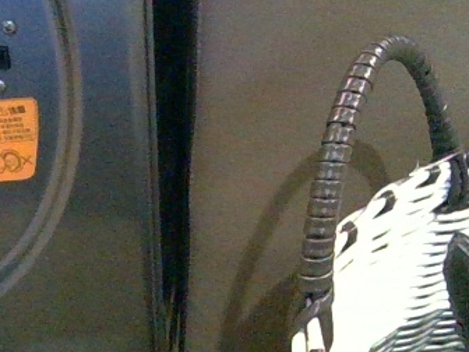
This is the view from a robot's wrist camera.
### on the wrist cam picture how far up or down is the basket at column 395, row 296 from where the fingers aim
Should be 17.2 cm down.

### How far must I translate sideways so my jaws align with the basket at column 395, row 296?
For the basket at column 395, row 296: 12.8 cm right.

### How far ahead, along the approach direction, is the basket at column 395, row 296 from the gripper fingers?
15.0 cm forward.

